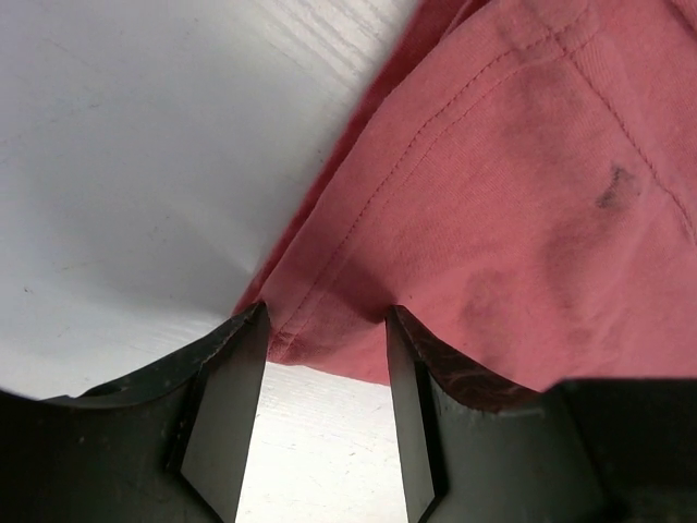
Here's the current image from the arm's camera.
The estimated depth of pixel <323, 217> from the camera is 13.3 centimeters.
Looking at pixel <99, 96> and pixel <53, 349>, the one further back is pixel <53, 349>.
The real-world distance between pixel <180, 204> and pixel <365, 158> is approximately 5.5 centimeters.
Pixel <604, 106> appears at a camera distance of 13.2 centimeters.
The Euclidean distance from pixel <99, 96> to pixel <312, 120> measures 5.3 centimeters.
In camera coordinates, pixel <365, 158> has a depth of 12.5 centimeters.
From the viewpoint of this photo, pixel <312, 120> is 11.8 centimeters away.
